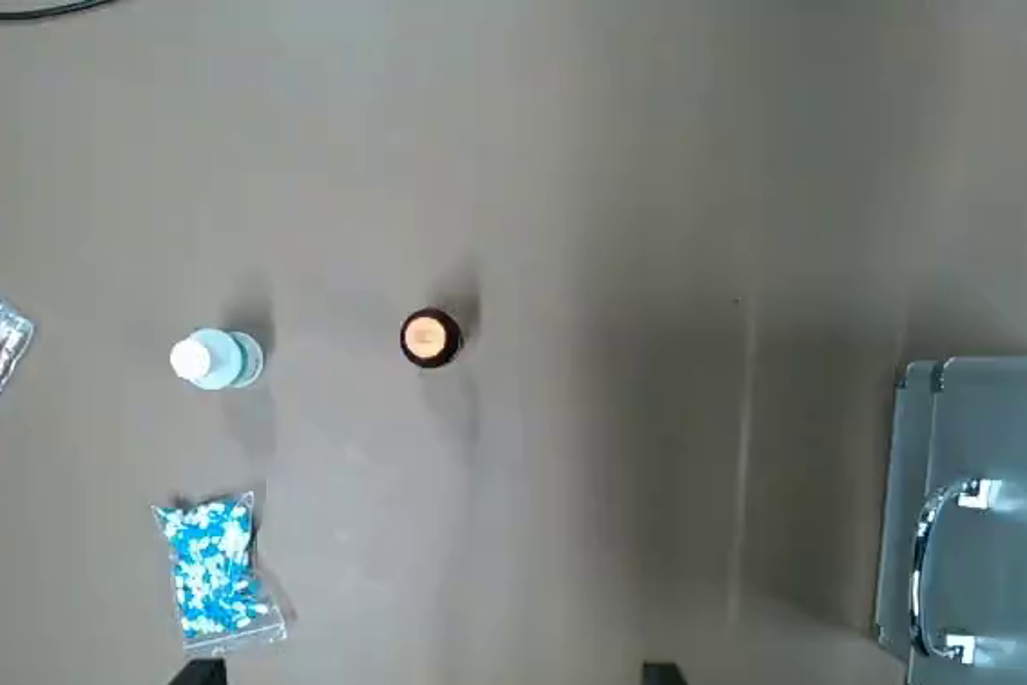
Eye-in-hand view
object width the small white bottle (metres) = 0.04
camera depth of the small white bottle (metres) = 0.51
